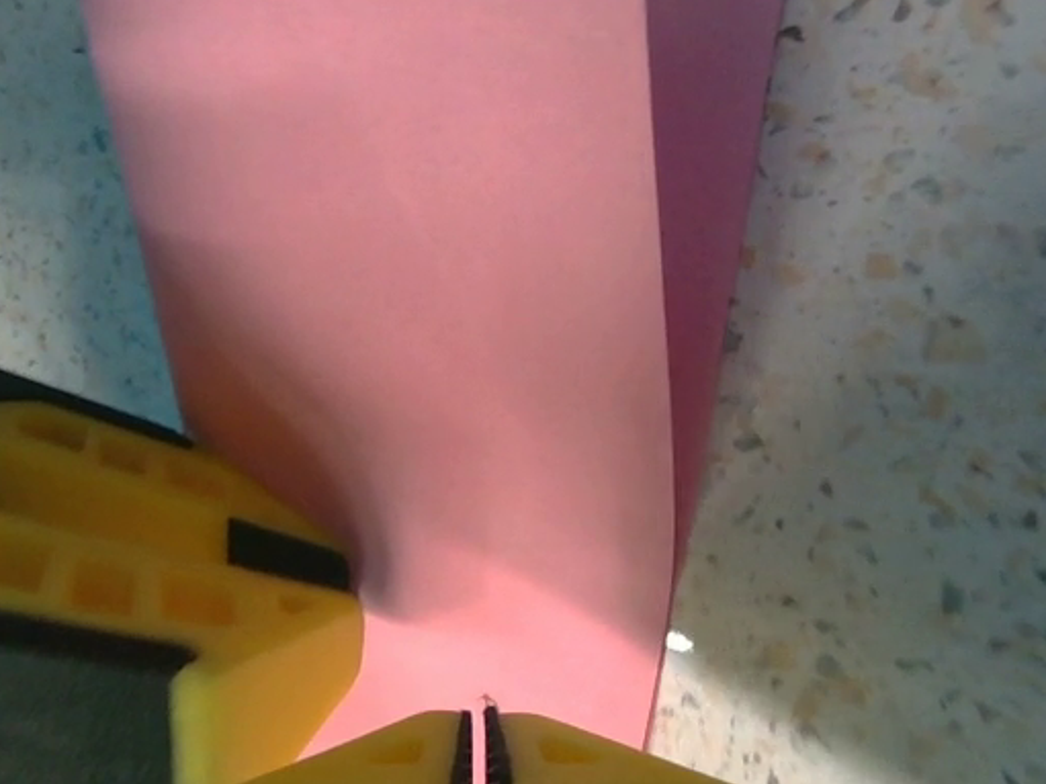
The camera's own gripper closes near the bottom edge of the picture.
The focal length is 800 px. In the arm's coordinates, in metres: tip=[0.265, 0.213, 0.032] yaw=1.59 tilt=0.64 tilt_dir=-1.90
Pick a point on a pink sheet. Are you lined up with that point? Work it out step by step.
Pink sheet: pixel (445, 316)
Spot straight below the gripper: (581, 659)
Error right in the picture ≈ -0.021 m
Error up in the picture ≈ 0.047 m
Picture right, in the arm's axes = (cos(yaw), sin(yaw)) = (cos(1.59), sin(1.59)) = (-0.019, 1.000)
Picture up, in the arm's axes = (-sin(yaw), cos(yaw)) = (-1.000, -0.019)
Move = error right × picture right + error up × picture up = -0.021 × (-0.019, 1.000) + 0.047 × (-1.000, -0.019) = (-0.047, -0.022) m
Goal = tip + move = (0.265, 0.213) + (-0.047, -0.022) = (0.218, 0.191) m
Distance to move = √((-0.047)² + (-0.022)²) = 0.052 m
Lined up (within 0.02 m)? 0.052 ≥ 0.02, so no
